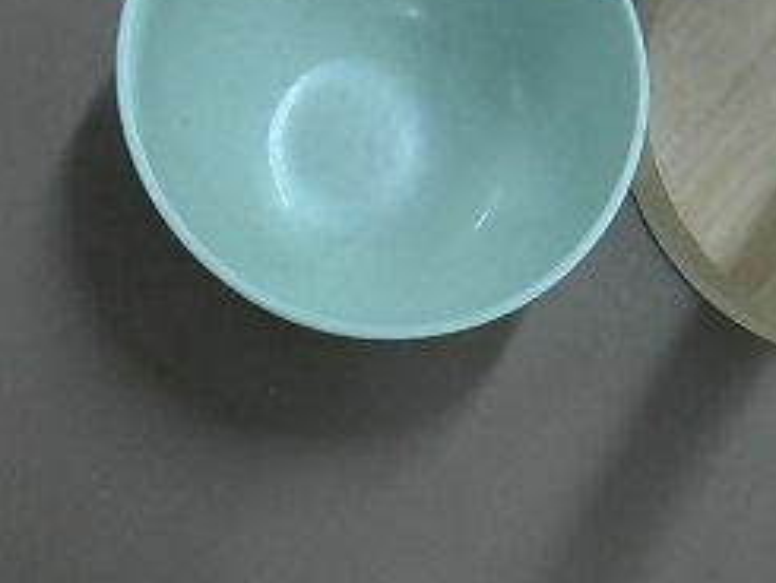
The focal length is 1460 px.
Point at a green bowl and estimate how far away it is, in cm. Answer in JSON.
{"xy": [384, 64], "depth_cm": 41.3}
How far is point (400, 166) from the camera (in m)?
0.412
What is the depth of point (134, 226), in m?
0.413
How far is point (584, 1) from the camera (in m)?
0.380
